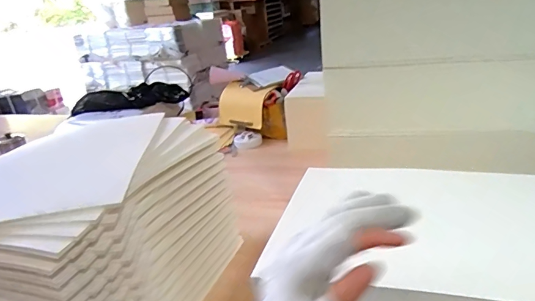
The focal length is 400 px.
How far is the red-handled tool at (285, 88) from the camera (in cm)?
135.2
